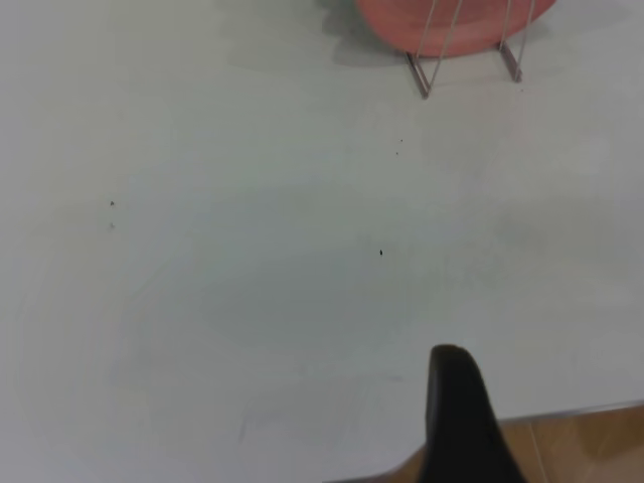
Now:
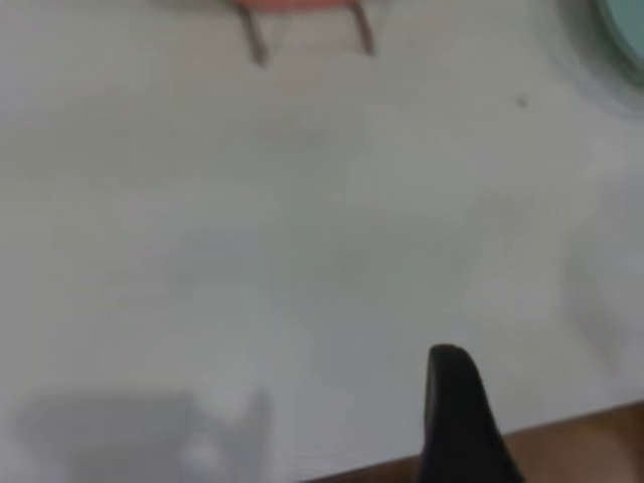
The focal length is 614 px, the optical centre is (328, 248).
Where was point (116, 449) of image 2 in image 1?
[325, 381]
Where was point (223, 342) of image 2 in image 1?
[407, 302]
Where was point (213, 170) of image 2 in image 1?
[392, 174]
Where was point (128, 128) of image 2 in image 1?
[326, 149]
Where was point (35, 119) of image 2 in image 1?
[261, 148]
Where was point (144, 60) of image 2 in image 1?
[336, 104]
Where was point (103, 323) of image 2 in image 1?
[312, 286]
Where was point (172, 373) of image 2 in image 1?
[367, 325]
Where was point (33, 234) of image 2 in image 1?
[261, 224]
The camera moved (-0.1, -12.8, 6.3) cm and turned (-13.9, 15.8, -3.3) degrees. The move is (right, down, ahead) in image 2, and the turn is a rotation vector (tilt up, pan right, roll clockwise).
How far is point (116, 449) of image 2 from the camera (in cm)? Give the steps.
Match in image 1: (325, 381)
Lens distortion: small
Without the rotation = (325, 381) rotated by (13.9, -15.8, 3.3) degrees = (149, 226)
Disparity in y = 226 − 449 = -223 px
Pixels from centre = 226 − 248 = -22 px
Depth = (focal length × move down − pixels from centre × move ahead) ÷ disparity = (614 × (-12.8) − (-22) × 6.3) ÷ (-223) = (-7859.2 − (-138.6)) ÷ (-223) = -7720.6 ÷ (-223) = 34.6 cm
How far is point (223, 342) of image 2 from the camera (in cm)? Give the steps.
Match in image 1: (407, 302)
Lens distortion: small
Without the rotation = (407, 302) rotated by (13.9, -15.8, 3.3) degrees = (237, 151)
Disparity in y = 151 − 342 = -191 px
Pixels from centre = 151 − 248 = -97 px
Depth = (focal length × move down − pixels from centre × move ahead) ÷ disparity = (614 × (-12.8) − (-97) × 6.3) ÷ (-191) = (-7859.2 − (-611.1)) ÷ (-191) = -7248.1 ÷ (-191) = 37.9 cm
